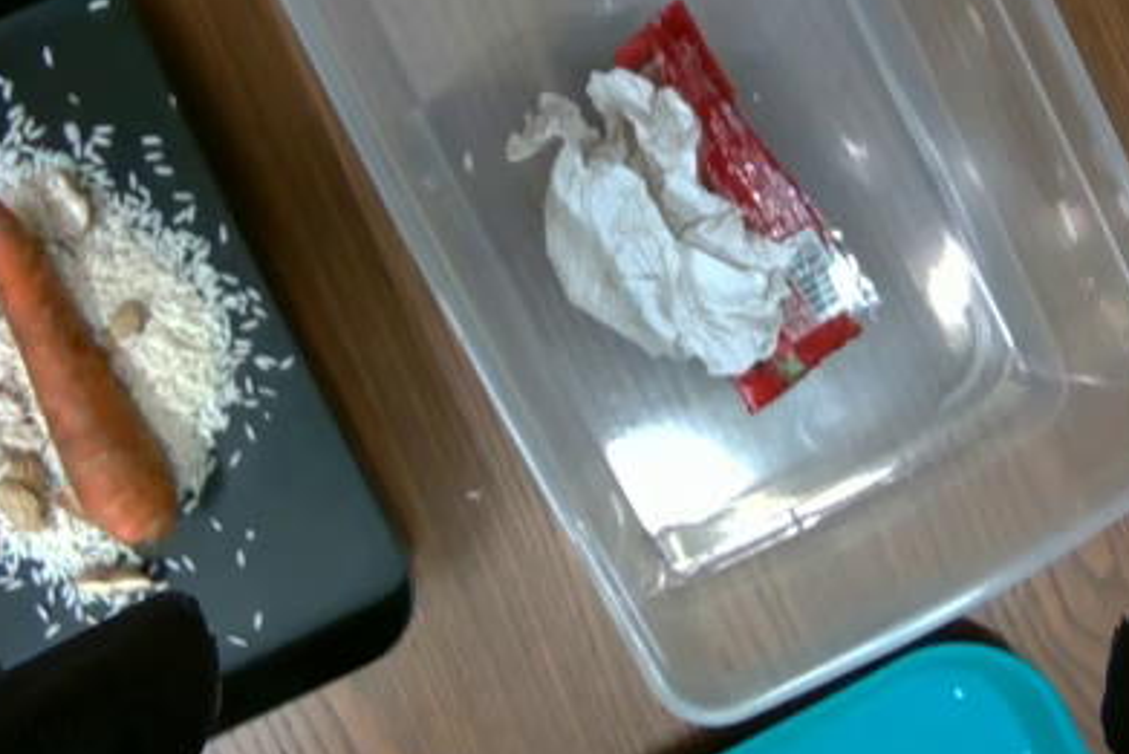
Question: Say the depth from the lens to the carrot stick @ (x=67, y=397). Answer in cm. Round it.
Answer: 31 cm.

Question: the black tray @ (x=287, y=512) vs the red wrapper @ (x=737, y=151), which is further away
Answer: The black tray.

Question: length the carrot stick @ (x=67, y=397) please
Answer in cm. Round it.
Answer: 12 cm.

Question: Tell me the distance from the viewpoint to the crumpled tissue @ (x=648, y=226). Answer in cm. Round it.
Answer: 29 cm.

